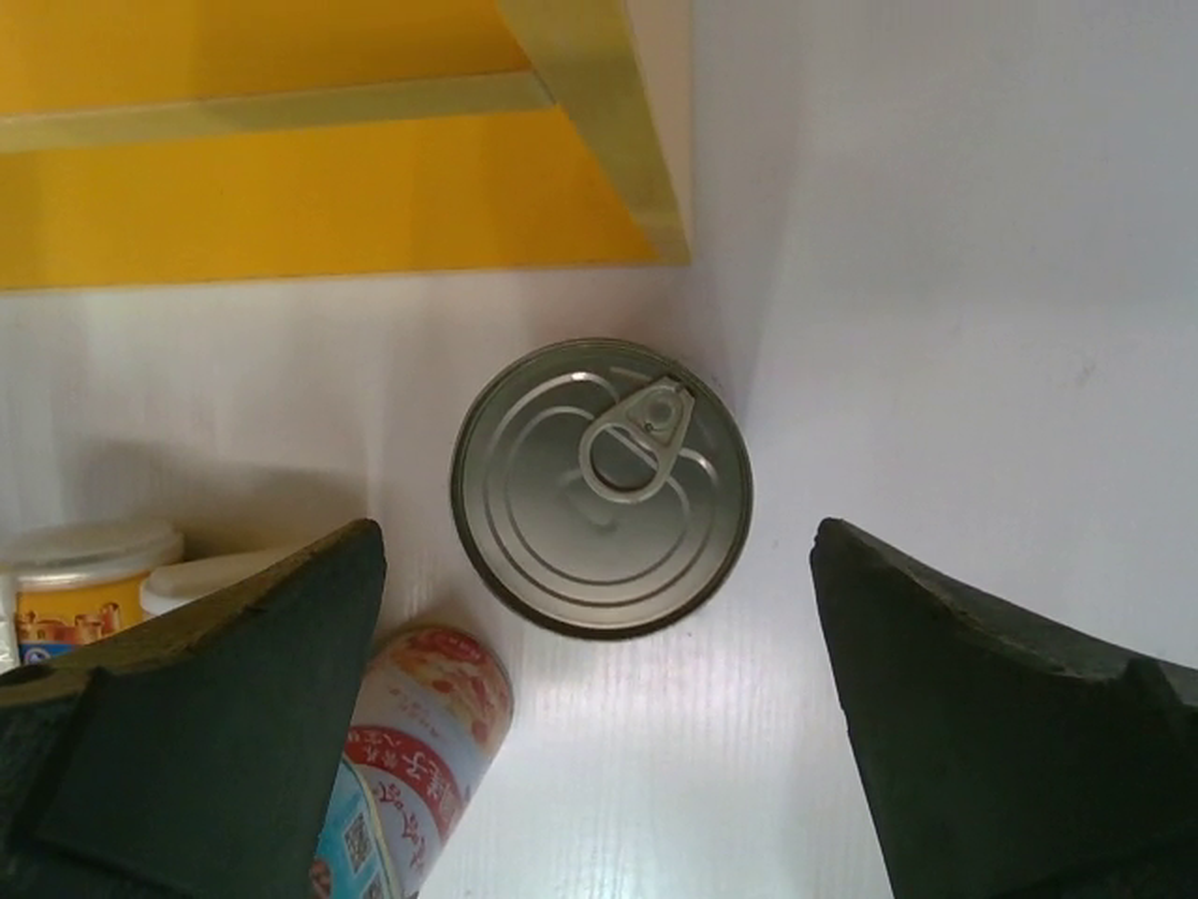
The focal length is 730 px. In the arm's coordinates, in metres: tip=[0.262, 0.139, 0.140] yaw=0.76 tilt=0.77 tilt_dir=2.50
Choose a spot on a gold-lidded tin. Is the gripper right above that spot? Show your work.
Gold-lidded tin: pixel (601, 486)
Going straight down, the gripper lands at: (615, 502)
Error right in the image ≈ -0.004 m
Error up in the image ≈ 0.003 m
Image right, in the arm's axes = (cos(yaw), sin(yaw)) = (cos(0.76), sin(0.76)) = (0.725, 0.689)
Image up, in the arm's axes = (-sin(yaw), cos(yaw)) = (-0.689, 0.725)
Move = error right × image right + error up × image up = -0.004 × (0.725, 0.689) + 0.003 × (-0.689, 0.725) = (-0.005, -0.001) m
Goal = tip + move = (0.262, 0.139) + (-0.005, -0.001) = (0.257, 0.138) m
Distance to move = √((-0.005)² + (-0.001)²) = 0.005 m
Lined up (within 0.02 m)? 0.005 < 0.02, so yes
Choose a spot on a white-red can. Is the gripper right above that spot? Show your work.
White-red can: pixel (435, 701)
Going straight down, the gripper lands at: (615, 502)
Error right in the image ≈ -0.069 m
Error up in the image ≈ -0.082 m
Image right, in the arm's axes = (cos(yaw), sin(yaw)) = (cos(0.76), sin(0.76)) = (0.725, 0.689)
Image up, in the arm's axes = (-sin(yaw), cos(yaw)) = (-0.689, 0.725)
Move = error right × image right + error up × image up = -0.069 × (0.725, 0.689) + (-0.082) × (-0.689, 0.725) = (0.006, -0.107) m
Goal = tip + move = (0.262, 0.139) + (0.006, -0.107) = (0.268, 0.032) m
Distance to move = √(0.006² + (-0.107)²) = 0.107 m
Lined up (within 0.02 m)? 0.107 ≥ 0.02, so no
